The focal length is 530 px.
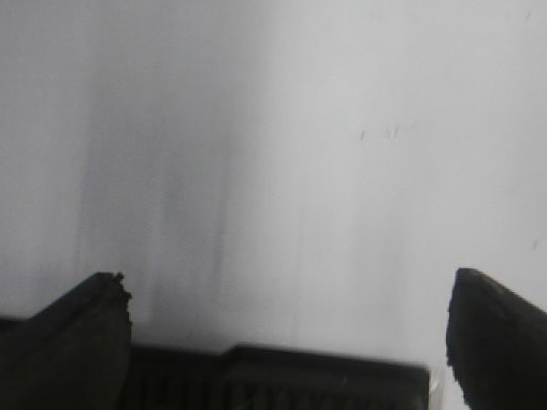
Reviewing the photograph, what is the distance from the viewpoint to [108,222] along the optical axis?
28.2 centimetres

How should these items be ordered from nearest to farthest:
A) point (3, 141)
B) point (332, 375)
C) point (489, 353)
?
point (489, 353), point (332, 375), point (3, 141)

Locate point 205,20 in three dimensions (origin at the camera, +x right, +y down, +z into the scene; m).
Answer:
(-0.036, -0.099, 0.281)

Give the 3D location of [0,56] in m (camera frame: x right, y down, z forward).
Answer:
(-0.152, -0.083, 0.296)

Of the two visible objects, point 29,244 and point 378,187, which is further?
point 29,244

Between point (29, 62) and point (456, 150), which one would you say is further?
point (29, 62)

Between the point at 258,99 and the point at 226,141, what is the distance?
28mm

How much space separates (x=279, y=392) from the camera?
22.9 centimetres

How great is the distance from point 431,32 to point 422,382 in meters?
0.171

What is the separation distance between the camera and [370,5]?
0.269 metres

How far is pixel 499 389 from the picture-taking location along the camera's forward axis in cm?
8.6

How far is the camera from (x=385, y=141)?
0.865 ft

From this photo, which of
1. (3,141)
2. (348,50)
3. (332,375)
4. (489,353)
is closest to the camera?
(489,353)

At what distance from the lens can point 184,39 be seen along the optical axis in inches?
11.11

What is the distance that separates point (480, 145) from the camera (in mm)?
257

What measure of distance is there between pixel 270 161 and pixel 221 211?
3.6 cm

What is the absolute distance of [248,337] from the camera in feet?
0.880

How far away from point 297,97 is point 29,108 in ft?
0.484

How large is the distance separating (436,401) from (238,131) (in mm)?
165

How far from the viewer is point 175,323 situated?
274 mm

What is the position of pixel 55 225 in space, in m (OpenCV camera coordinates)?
(-0.117, 0.011, 0.286)

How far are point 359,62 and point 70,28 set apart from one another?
0.525 ft
